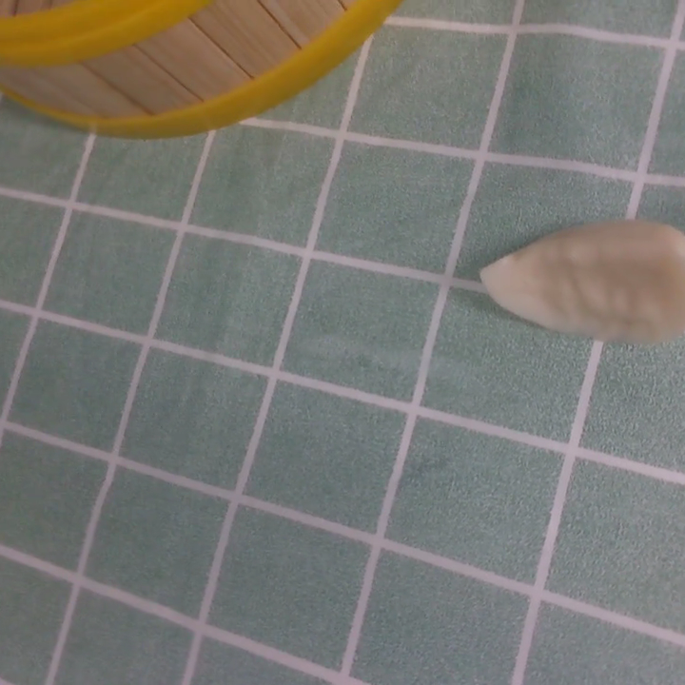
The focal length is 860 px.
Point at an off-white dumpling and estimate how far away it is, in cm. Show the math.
Position in the image: (595, 280)
Endpoints: (592, 223), (592, 338)
Size in pixels = 338 - 223 = 115 px
Real size ~ 3.2 cm
Distance = focal length * real size / size in pixels = 860 * 3.2 / 115 = 23.9 cm
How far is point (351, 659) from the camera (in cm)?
25.2
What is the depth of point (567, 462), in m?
0.241
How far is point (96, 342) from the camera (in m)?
0.299
